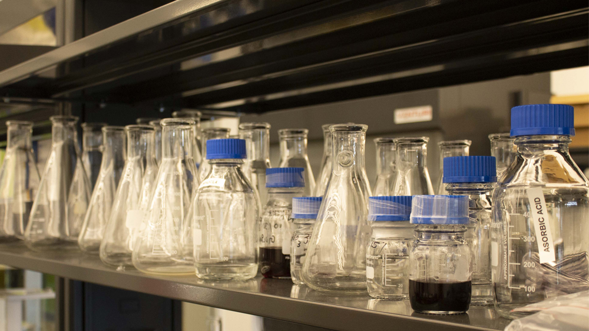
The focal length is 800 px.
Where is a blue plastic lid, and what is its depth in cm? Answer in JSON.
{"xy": [542, 120], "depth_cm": 71.0}
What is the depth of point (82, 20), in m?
1.183
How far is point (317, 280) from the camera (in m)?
0.838
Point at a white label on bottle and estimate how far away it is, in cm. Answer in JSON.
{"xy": [541, 225], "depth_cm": 70.9}
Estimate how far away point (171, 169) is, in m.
1.066
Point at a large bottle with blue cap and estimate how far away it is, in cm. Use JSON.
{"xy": [225, 216], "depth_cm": 95.3}
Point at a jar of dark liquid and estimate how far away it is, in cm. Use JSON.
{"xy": [440, 255], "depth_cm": 73.3}
